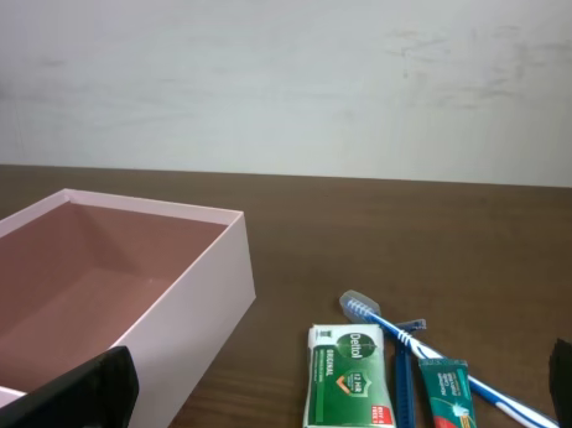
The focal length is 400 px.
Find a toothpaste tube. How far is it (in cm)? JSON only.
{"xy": [443, 371], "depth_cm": 28.0}
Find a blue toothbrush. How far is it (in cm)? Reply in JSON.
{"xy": [360, 308], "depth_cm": 33.4}
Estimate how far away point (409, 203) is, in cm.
55.4
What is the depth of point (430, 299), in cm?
37.6
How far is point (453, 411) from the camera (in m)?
0.25
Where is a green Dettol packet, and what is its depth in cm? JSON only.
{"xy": [349, 418], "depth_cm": 23.6}
